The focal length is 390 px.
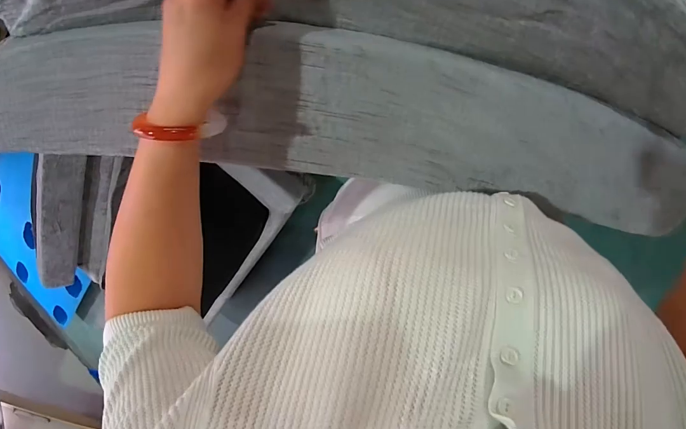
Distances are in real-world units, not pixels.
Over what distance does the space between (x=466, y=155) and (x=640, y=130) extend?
0.195m

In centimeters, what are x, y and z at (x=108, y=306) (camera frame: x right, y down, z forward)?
(-19.4, 6.8, 27.5)

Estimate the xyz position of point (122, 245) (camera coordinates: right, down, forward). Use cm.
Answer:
(-16.7, 1.8, 26.4)

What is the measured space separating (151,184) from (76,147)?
0.149 metres

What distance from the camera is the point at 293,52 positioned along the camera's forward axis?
27.8 cm

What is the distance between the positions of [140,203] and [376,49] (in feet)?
0.674

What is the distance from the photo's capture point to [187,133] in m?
0.252

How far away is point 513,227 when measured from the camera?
263mm

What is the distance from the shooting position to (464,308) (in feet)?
0.659

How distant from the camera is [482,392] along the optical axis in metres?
0.167

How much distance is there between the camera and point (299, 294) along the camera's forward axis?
230mm

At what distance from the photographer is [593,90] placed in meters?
0.302

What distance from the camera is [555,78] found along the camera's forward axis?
0.306 metres

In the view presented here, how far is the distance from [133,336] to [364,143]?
23.5 centimetres

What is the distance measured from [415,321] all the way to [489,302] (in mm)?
45

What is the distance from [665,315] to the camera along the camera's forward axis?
282 millimetres

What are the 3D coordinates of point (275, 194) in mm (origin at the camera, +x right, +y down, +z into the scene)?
(-194, -59, 1120)
